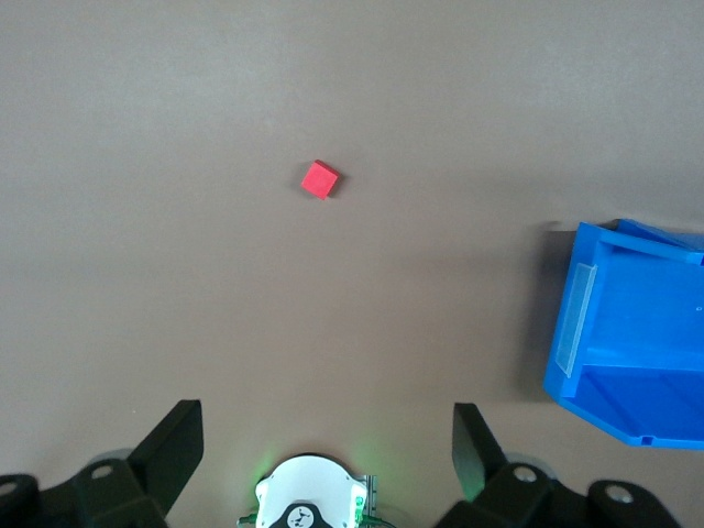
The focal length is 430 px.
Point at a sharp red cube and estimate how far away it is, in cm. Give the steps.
Position in the image: (321, 176)
Edge pixels: (311, 193), (328, 166)
Size in pixels = √((328 - 311)² + (193 - 166)²) = 32 px
True size ≈ 3.9 cm
Distance from the camera = focal length · true size / size in pixels = 430 · 3.9 / 32 = 52.4 cm
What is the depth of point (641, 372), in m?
0.59
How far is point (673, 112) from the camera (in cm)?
49.9
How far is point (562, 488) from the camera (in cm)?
10.8
